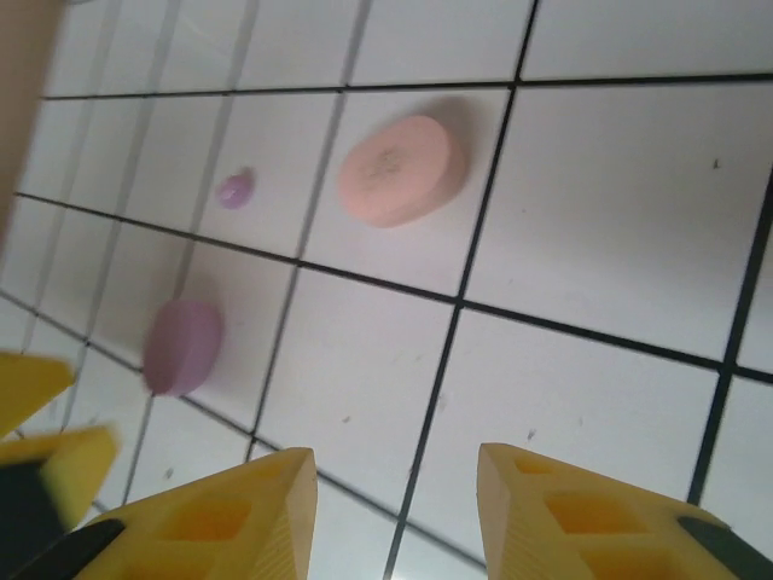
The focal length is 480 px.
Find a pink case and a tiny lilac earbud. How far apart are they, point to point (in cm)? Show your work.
Pink case: at (404, 172), depth ≈ 20.4 cm
Tiny lilac earbud: at (234, 192), depth ≈ 29.1 cm
Difference in the image plane ≈ 10.1 cm
Depth difference = 29.1 − 20.4 = 8.7 cm
Straight-line distance = √(difference in the image plane² + depth difference²) = √(10.1² + 8.7²) = 13.3 cm
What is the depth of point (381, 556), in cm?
21.4
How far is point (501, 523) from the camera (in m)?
0.07
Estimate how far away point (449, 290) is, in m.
0.21
